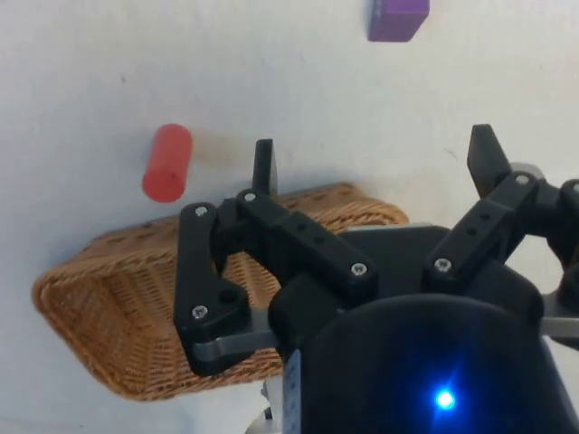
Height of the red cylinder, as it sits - 0.062 m.
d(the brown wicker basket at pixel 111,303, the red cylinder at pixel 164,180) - 0.182 m.
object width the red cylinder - 0.025 m.
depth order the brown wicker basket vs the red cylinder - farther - The brown wicker basket.
